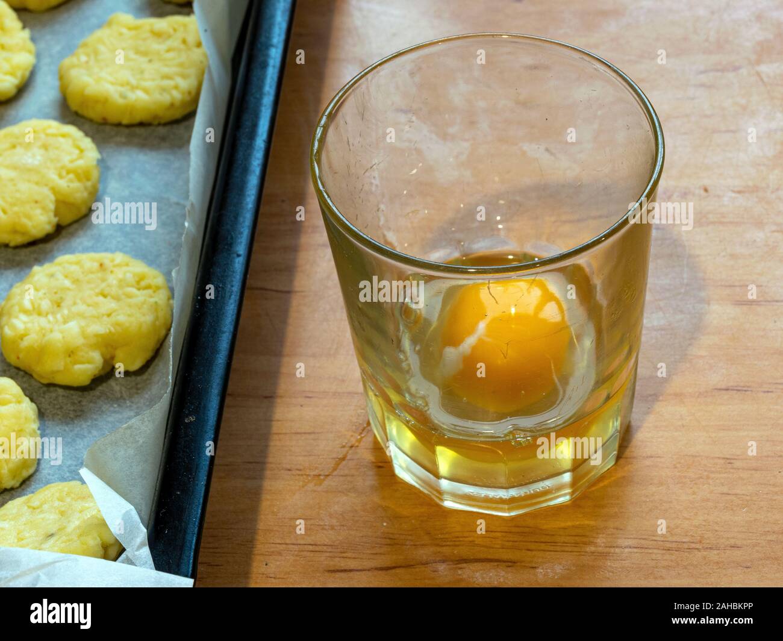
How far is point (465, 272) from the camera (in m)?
0.552
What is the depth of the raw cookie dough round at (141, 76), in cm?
68.8
